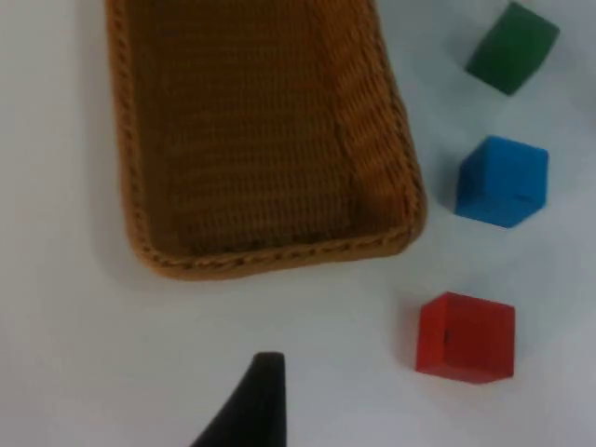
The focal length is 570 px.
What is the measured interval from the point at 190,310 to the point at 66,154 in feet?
0.486

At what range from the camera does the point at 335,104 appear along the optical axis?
0.457 m

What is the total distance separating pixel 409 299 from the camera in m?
0.428

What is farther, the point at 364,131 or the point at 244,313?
the point at 364,131

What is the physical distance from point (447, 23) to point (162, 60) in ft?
0.868

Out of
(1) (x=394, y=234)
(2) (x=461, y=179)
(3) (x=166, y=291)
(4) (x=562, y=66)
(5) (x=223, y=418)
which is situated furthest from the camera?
(4) (x=562, y=66)

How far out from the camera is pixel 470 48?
528mm

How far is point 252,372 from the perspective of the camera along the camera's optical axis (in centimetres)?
10.5

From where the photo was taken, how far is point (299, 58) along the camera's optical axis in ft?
1.559

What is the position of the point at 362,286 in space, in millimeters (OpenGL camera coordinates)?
(45, -39, -425)

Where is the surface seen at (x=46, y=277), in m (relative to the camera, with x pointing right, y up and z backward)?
(-0.171, -0.029, -0.386)

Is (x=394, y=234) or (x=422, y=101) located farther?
(x=422, y=101)

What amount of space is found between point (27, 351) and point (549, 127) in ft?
1.487

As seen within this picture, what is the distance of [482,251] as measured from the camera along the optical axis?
0.454 m

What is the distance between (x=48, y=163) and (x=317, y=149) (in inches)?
7.75

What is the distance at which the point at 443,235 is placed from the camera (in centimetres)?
45.3

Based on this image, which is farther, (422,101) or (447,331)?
(422,101)

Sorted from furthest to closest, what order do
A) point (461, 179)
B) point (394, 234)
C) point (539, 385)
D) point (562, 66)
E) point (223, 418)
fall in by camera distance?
1. point (562, 66)
2. point (461, 179)
3. point (539, 385)
4. point (394, 234)
5. point (223, 418)

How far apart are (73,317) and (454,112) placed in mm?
347

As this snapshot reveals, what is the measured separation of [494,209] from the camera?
439 millimetres

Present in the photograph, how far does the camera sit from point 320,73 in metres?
0.471

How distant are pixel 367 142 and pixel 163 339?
0.669 feet

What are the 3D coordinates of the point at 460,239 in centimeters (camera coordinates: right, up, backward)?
(12.6, -0.5, -45.4)
